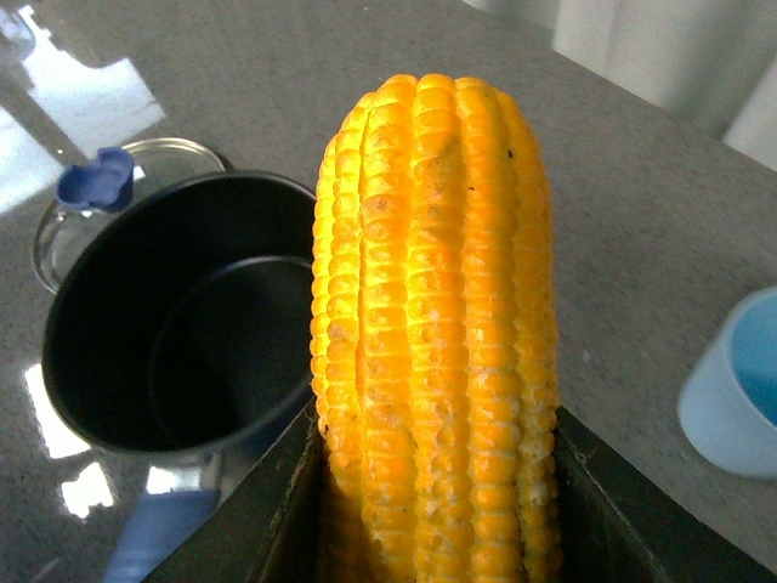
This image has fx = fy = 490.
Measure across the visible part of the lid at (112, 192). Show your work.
Physical size ≈ 15.6 cm
Edge pixels: (33, 250), (185, 140)
Size in the image = √((185 - 33)² + (250 - 140)²) = 188 px
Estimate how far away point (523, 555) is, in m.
0.075
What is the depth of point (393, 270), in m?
0.083
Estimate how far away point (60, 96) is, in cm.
51.4
